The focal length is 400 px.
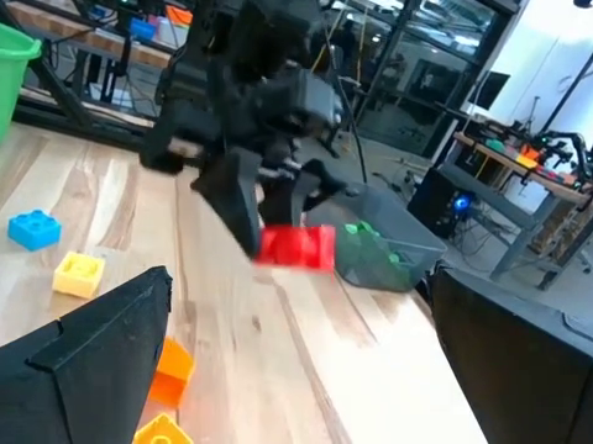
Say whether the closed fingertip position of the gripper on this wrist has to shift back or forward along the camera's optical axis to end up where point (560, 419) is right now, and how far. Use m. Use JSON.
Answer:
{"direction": "back", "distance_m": 0.041}

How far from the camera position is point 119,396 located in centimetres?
7.5

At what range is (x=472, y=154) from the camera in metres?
3.880

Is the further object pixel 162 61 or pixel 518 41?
pixel 518 41

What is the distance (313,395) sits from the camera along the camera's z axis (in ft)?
1.138

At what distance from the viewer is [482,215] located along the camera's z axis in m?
3.700

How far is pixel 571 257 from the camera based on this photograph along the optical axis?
3.487 m

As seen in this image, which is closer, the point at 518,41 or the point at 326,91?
the point at 326,91

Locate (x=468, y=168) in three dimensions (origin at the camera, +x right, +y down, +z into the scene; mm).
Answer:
(1606, -504, 3867)

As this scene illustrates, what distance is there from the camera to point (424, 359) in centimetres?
45.9

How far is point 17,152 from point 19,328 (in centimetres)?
31.3

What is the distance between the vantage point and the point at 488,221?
12.074 ft

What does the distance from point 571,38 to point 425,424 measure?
5.851 metres

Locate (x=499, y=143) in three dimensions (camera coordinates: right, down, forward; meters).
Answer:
(1.860, -0.722, 3.803)

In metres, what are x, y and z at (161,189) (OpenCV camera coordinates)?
(-0.194, -0.047, 0.564)

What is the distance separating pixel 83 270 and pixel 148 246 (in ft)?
0.347

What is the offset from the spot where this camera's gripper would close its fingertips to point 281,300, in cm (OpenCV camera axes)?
(-2.1, 6.9, 33.8)

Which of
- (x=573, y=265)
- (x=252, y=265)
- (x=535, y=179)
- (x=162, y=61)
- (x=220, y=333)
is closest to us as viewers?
(x=220, y=333)

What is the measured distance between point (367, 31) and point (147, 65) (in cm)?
427.3

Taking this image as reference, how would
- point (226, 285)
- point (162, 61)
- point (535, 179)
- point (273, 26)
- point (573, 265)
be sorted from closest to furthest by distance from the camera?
point (273, 26), point (226, 285), point (162, 61), point (535, 179), point (573, 265)

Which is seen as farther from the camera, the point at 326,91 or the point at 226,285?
the point at 226,285

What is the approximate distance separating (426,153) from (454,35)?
61.20 inches

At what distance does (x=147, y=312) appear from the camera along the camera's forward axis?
0.086 metres

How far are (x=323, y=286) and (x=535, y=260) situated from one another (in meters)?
3.525

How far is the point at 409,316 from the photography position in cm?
53.1

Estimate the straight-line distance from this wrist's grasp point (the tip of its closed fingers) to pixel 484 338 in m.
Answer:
0.044

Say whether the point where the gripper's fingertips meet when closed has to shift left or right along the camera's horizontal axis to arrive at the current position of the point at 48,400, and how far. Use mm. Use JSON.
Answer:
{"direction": "left", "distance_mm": 38}
